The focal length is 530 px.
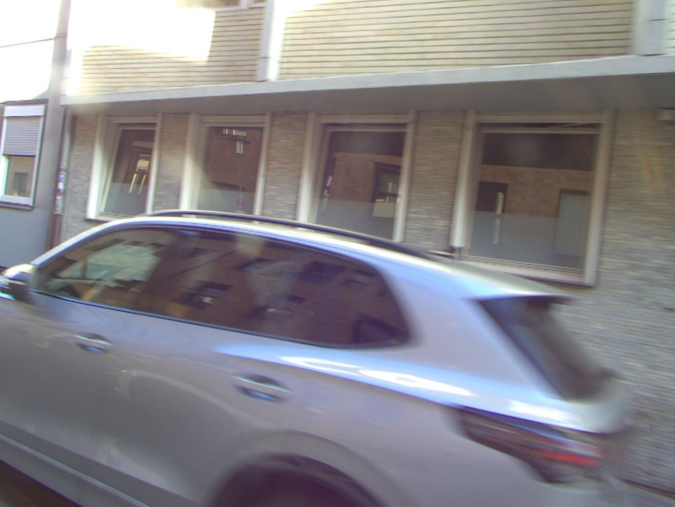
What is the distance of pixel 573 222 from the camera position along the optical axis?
17.1 feet

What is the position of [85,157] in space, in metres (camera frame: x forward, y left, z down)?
(7.69, 3.79, -1.37)

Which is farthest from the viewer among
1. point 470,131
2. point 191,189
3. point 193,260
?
point 191,189

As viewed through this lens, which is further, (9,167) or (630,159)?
(9,167)

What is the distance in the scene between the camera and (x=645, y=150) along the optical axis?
4.66 m

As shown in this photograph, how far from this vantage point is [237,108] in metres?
6.32

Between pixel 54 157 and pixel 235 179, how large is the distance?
149 inches

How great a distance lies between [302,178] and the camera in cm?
601

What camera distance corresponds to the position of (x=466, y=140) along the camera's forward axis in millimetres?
5285

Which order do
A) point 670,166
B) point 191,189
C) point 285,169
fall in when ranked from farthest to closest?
point 191,189, point 285,169, point 670,166

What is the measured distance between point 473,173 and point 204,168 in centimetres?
364

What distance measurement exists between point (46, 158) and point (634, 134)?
26.2 ft

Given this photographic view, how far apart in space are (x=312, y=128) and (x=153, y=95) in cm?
214

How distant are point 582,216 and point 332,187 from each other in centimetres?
276

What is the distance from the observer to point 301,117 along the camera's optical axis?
20.1 ft

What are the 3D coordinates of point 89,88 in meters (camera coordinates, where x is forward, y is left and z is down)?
(7.40, 3.60, -2.28)

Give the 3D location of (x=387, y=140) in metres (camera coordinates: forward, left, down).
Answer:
(8.11, -0.76, -1.66)

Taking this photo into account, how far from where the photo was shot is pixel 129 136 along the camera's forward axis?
7948mm

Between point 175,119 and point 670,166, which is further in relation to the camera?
point 175,119

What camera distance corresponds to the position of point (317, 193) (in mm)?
6240

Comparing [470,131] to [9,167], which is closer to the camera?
[470,131]

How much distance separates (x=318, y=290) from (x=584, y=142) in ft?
13.8

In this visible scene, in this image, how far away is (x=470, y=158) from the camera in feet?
17.6
